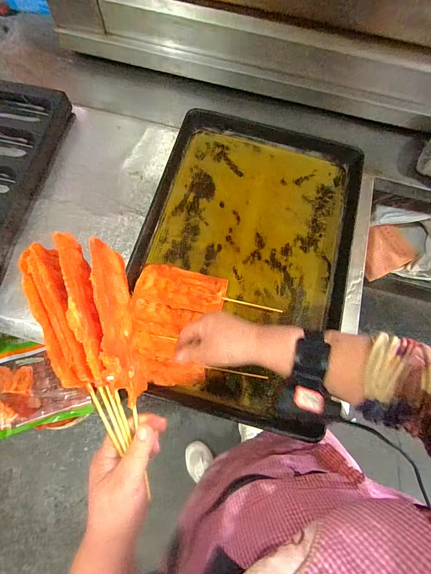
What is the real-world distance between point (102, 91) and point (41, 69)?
195mm

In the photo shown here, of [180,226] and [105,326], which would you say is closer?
[105,326]

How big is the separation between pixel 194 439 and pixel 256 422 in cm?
78.1

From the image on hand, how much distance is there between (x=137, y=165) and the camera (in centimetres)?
65.3

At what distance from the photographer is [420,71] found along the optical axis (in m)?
0.634

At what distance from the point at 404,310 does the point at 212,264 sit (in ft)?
3.888

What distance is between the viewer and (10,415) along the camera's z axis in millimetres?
794

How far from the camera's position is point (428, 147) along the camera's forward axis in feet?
2.344

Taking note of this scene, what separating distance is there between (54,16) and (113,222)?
554 millimetres

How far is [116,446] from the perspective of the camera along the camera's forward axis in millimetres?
294

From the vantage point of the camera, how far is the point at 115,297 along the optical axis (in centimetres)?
33.3

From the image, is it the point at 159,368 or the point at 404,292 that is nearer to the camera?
the point at 159,368

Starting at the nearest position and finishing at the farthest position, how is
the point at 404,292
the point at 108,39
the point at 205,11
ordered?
the point at 205,11
the point at 108,39
the point at 404,292

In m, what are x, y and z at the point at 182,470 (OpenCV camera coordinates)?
(-0.129, 0.713, 1.116)

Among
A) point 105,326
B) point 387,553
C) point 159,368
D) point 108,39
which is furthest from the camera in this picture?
point 108,39

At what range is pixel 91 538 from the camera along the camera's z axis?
0.865 feet

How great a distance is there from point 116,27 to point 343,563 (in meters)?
1.016

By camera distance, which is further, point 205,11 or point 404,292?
point 404,292

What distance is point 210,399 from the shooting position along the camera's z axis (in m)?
0.511

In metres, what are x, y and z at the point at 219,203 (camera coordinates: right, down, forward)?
(0.010, -0.182, 0.627)

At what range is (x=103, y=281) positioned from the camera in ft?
1.026

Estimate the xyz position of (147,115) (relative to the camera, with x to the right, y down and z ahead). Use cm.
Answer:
(-18.1, -45.5, 76.3)

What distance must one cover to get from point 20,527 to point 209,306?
1.211 m
